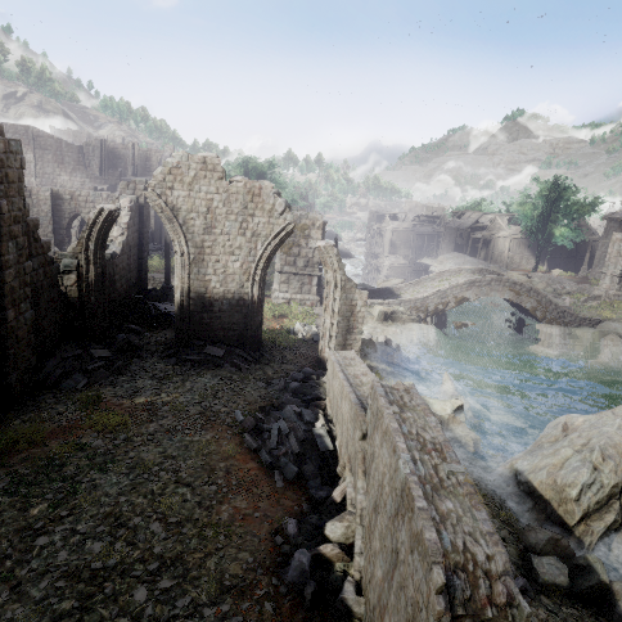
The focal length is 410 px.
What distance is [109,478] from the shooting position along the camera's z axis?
907cm

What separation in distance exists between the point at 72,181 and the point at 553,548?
59.6 m

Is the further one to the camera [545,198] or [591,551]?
[545,198]

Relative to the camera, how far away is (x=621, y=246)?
35.9 m

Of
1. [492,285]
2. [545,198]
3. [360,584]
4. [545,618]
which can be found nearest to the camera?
[360,584]

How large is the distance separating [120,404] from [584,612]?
1204cm

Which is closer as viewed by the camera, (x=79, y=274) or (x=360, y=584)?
(x=360, y=584)

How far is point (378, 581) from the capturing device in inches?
222

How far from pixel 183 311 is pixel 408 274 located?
54954mm

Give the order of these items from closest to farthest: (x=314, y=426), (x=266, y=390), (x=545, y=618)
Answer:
(x=545, y=618) < (x=314, y=426) < (x=266, y=390)

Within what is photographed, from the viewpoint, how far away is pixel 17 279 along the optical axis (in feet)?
38.3

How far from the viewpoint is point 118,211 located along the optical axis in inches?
605

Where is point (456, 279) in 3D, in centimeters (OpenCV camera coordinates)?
(1205, -263, 3301)

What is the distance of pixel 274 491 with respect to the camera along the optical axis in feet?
30.0

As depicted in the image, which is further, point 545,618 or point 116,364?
point 116,364

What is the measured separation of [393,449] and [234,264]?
11806 mm

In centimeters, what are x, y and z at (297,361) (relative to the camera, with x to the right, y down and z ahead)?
(-53, 215, 1787)

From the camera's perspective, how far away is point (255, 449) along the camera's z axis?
1053cm

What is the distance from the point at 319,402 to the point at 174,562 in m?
6.54

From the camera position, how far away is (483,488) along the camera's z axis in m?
11.9

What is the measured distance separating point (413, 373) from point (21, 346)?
17.1 m

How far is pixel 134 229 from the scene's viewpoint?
23.5 m

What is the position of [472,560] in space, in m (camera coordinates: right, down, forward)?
(1.60, 2.45, 4.07)
